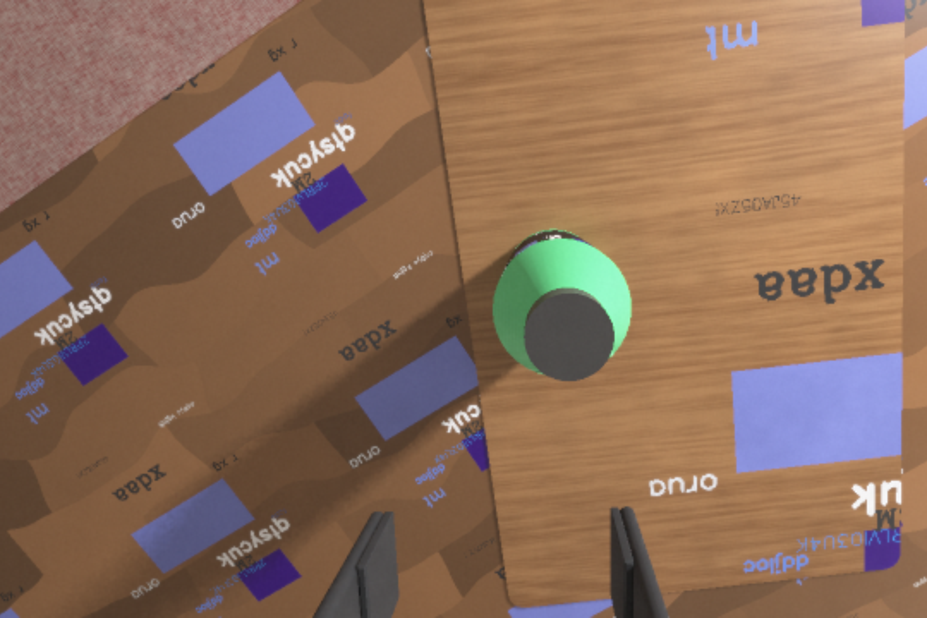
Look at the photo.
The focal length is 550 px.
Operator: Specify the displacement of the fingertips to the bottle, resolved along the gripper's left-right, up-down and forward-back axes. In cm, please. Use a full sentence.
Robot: Relative to the jaws and in their own frame, the bottle is 1.6 centimeters right, 4.7 centimeters up and 5.7 centimeters forward.
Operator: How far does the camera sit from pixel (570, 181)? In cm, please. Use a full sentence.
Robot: From the viewpoint of this photo, pixel (570, 181) is 32.4 centimeters away.
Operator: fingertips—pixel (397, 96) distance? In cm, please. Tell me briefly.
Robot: Straight-line range from the fingertips to pixel (397, 96): 27.0 centimeters.
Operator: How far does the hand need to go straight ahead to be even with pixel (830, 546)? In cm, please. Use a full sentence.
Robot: In the gripper's forward direction, the gap from the tips to pixel (830, 546) measures 22.2 centimeters.
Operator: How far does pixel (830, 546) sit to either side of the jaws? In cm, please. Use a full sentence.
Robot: The TCP must translate sideways to align with pixel (830, 546), by 20.6 centimeters right.
